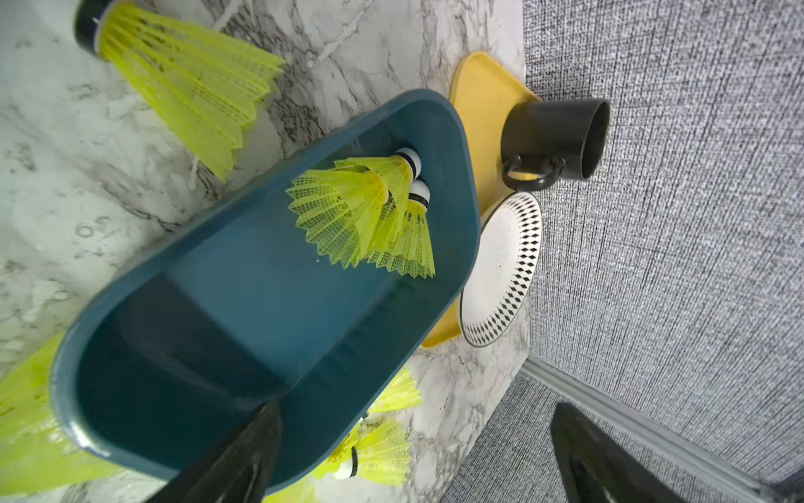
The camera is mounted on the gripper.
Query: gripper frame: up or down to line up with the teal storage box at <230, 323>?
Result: down
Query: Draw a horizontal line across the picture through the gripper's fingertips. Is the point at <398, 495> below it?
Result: yes
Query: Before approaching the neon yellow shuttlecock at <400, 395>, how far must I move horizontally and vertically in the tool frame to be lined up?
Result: left: 0.3 in and down: 5.8 in
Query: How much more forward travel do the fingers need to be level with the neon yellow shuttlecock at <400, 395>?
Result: 4.9 in
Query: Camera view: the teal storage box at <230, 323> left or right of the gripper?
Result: left
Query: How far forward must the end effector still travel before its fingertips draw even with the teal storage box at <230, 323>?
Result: 3.3 in
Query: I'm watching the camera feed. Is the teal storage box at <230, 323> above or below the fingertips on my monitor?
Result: above
